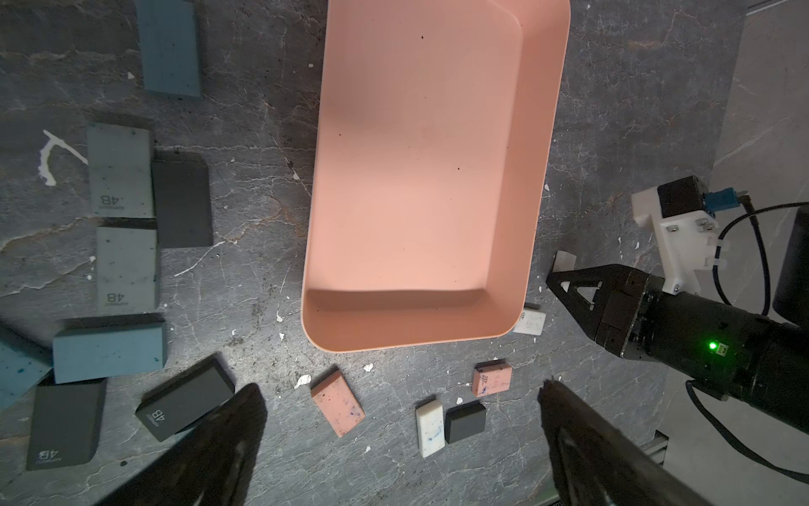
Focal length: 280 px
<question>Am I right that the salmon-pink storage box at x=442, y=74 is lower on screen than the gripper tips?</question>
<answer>No</answer>
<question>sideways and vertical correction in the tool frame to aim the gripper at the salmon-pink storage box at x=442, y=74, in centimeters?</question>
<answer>Right: 3.1 cm; up: 9.7 cm</answer>
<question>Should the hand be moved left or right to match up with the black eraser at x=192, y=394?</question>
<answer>Left</answer>
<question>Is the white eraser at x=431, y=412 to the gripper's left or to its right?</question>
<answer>Right</answer>
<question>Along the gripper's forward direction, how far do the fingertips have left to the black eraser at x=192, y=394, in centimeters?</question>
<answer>5.3 cm</answer>
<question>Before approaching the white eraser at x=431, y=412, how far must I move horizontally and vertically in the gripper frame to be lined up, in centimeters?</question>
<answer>Right: 2.5 cm; down: 15.7 cm</answer>
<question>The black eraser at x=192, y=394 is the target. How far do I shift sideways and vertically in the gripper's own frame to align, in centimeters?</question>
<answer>Left: 12.9 cm; down: 6.8 cm</answer>
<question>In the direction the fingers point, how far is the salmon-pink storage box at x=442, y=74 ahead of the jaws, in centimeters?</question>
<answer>19.0 cm</answer>
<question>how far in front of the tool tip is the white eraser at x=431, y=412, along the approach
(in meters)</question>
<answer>0.102 m</answer>
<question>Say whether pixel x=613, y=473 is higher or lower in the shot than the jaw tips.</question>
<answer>Lower</answer>
